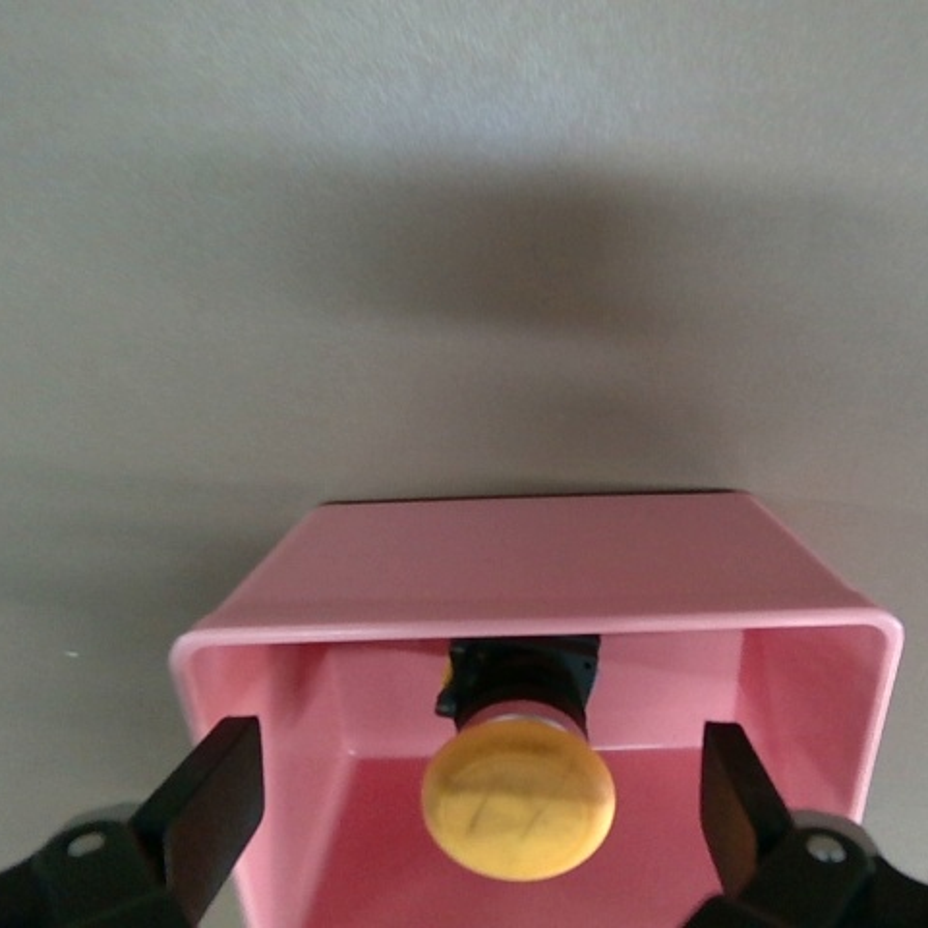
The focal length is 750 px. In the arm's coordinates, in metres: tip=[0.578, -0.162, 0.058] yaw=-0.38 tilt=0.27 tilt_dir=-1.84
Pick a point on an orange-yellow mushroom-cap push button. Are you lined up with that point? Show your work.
Orange-yellow mushroom-cap push button: at (517, 807)
Where the gripper would land: (489, 739)
Error right in the image ≈ 0.006 m
Error up in the image ≈ 0.001 m
Image right, in the arm's axes = (cos(yaw), sin(yaw)) = (cos(-0.38), sin(-0.38)) = (0.929, -0.371)
Image up, in the arm's axes = (-sin(yaw), cos(yaw)) = (0.371, 0.929)
Move = error right × image right + error up × image up = 0.006 × (0.929, -0.371) + 0.001 × (0.371, 0.929) = (0.006, -0.001) m
Target = tip + move = (0.578, -0.162) + (0.006, -0.001) = (0.584, -0.163) m
Length of the move = √(0.006² + (-0.001)²) = 0.006 m
Lined up (within 0.02 m)? 0.006 < 0.02, so yes
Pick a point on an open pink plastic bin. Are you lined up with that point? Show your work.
Open pink plastic bin: at (534, 580)
Where the gripper would land: (489, 739)
Error right in the image ≈ 0.012 m
Error up in the image ≈ 0.033 m
Image right, in the arm's axes = (cos(yaw), sin(yaw)) = (cos(-0.38), sin(-0.38)) = (0.929, -0.371)
Image up, in the arm's axes = (-sin(yaw), cos(yaw)) = (0.371, 0.929)
Move = error right × image right + error up × image up = 0.012 × (0.929, -0.371) + 0.033 × (0.371, 0.929) = (0.023, 0.026) m
Target = tip + move = (0.578, -0.162) + (0.023, 0.026) = (0.601, -0.136) m
Length of the move = √(0.023² + 0.026²) = 0.035 m
Lined up (within 0.02 m)? 0.035 ≥ 0.02, so no
